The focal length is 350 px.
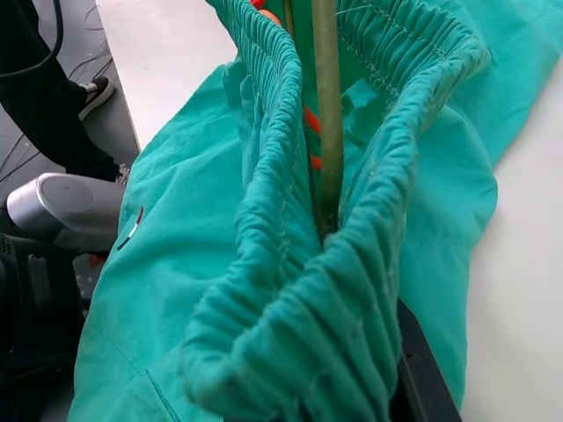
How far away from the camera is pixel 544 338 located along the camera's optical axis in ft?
0.487

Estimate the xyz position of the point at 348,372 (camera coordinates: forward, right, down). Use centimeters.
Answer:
(6.2, 1.3, 2.9)

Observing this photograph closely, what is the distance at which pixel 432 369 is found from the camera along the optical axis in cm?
6.6

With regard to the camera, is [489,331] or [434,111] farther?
[489,331]

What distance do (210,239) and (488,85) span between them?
0.164 metres

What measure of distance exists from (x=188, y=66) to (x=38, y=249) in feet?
0.702

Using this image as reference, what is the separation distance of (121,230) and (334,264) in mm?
185

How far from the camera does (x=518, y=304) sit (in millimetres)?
154

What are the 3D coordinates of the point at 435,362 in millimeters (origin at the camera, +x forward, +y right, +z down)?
(68, 31, 30)

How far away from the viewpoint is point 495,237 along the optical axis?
16.4cm

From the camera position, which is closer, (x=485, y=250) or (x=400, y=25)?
(x=400, y=25)

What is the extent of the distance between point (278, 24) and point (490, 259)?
14.0 centimetres

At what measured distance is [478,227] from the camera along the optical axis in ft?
0.495

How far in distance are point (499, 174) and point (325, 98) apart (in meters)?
0.133

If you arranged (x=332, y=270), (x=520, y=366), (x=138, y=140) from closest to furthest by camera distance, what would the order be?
(x=332, y=270) < (x=520, y=366) < (x=138, y=140)

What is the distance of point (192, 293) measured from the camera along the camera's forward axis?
6.45 inches

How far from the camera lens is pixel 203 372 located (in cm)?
5.6

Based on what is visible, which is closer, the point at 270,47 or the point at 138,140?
the point at 270,47

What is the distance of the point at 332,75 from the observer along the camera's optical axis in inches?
3.09

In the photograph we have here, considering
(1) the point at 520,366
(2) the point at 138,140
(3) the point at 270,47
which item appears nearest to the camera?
(3) the point at 270,47

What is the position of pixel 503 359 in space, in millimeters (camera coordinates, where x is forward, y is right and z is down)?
(145, 96, 63)

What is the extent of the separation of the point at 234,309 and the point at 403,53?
0.086 m

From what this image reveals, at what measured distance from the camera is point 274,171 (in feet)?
0.219
